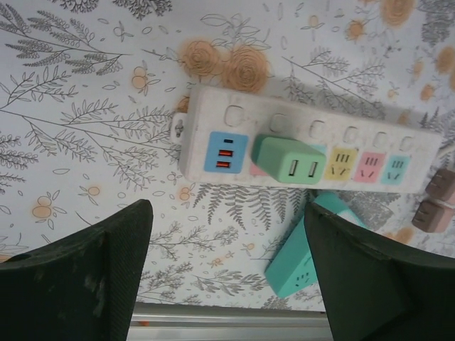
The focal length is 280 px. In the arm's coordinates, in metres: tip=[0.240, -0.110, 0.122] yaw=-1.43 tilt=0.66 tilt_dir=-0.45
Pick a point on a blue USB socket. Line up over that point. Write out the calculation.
Blue USB socket: pixel (226, 151)
Where the gripper would land: (187, 162)
Gap right in the image: about 0.033 m
Gap up in the image: about 0.005 m
Image right, in the arm's axes = (cos(yaw), sin(yaw)) = (cos(-1.43), sin(-1.43)) = (0.140, -0.990)
Image up, in the arm's axes = (-sin(yaw), cos(yaw)) = (0.990, 0.140)
Move = gap right * image right + gap up * image up = 0.033 * (0.140, -0.990) + 0.005 * (0.990, 0.140) = (0.010, -0.032) m
New position = tip + move = (0.240, -0.110) + (0.010, -0.032) = (0.250, -0.142) m
Distance to move = sqrt(0.010^2 + (-0.032)^2) = 0.034 m
Already lined up (within 0.02 m)? 0.034 >= 0.02, so no
